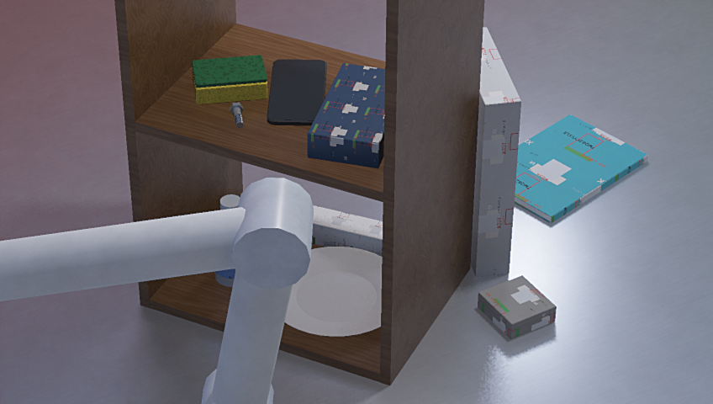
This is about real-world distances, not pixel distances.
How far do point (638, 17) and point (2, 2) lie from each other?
44.70 inches

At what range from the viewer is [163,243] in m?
1.986

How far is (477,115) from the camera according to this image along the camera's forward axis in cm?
250.7

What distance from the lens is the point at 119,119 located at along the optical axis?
2979mm

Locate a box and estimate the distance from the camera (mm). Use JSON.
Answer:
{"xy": [516, 306], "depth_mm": 2555}

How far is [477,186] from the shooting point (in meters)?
2.578

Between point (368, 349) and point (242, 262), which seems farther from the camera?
point (368, 349)

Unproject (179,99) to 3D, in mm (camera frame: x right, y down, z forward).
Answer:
(-237, -137, 2448)

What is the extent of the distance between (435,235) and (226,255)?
54.0 centimetres

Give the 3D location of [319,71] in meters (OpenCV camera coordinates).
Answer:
(-0.051, -0.178, 2.492)

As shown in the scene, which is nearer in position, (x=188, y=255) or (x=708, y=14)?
(x=188, y=255)

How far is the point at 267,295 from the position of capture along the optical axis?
2031 millimetres

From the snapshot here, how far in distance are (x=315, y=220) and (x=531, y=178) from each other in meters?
0.373

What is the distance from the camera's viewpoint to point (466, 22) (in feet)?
7.727

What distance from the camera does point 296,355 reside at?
2.512 m

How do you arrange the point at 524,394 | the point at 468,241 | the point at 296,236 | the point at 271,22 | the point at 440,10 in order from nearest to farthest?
the point at 296,236 → the point at 440,10 → the point at 524,394 → the point at 468,241 → the point at 271,22

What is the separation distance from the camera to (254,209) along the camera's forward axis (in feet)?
6.536

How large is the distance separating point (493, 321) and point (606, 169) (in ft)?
1.336
